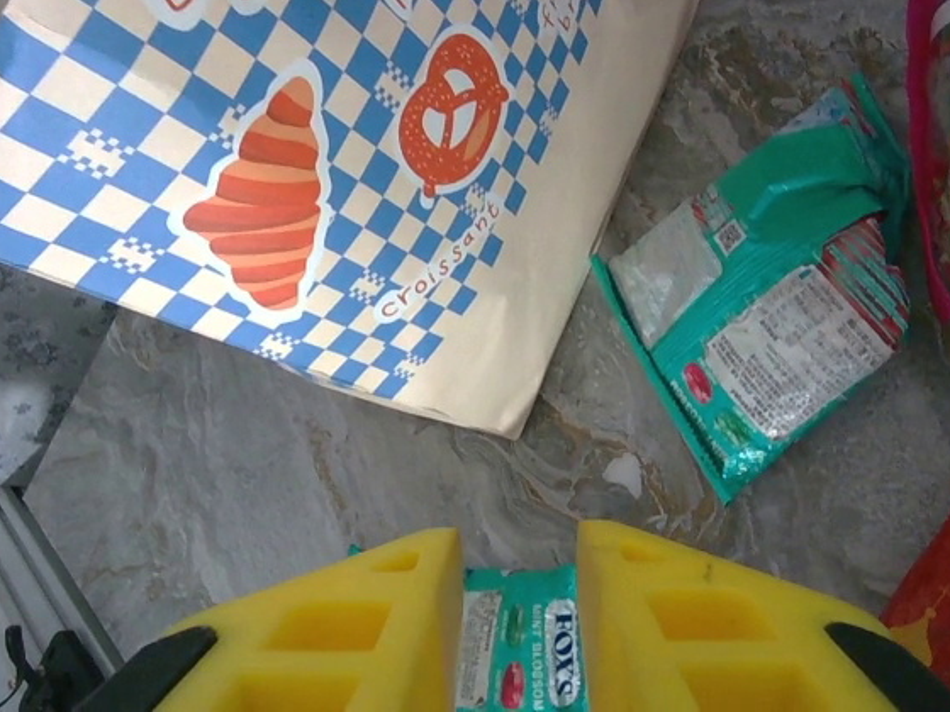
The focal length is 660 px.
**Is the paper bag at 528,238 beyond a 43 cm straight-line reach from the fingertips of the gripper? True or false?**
False.

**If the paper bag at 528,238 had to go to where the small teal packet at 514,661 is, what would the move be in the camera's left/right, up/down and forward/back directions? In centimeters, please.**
0.6 to the left, then 18.4 down, then 0.1 back

